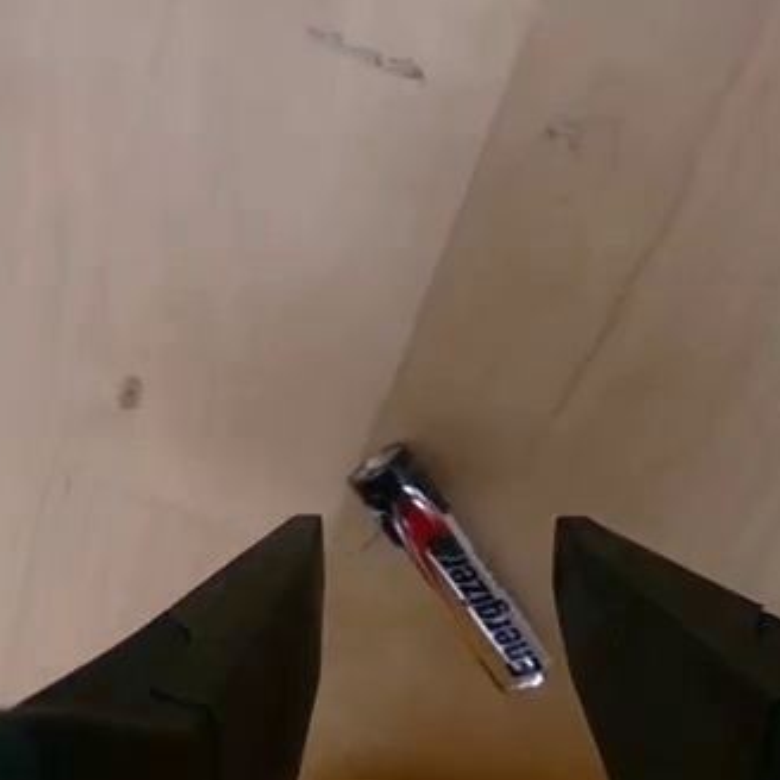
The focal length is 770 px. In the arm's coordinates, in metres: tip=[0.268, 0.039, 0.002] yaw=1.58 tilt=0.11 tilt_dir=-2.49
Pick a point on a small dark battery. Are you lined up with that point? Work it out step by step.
Small dark battery: at (462, 605)
Where the gripper would land: (454, 529)
Offset right in the image ≈ 0.002 m
Offset up in the image ≈ -0.013 m
Image right, in the arm's axes = (cos(yaw), sin(yaw)) = (cos(1.58), sin(1.58)) = (-0.009, 1.000)
Image up, in the arm's axes = (-sin(yaw), cos(yaw)) = (-1.000, -0.009)
Move = offset right × image right + offset up × image up = 0.002 × (-0.009, 1.000) + (-0.013) × (-1.000, -0.009) = (0.013, 0.002) m
New position = tip + move = (0.268, 0.039) + (0.013, 0.002) = (0.281, 0.041) m
Length of the move = √(0.013² + 0.002²) = 0.013 m
Lined up (within 0.02 m)? 0.013 < 0.02, so yes
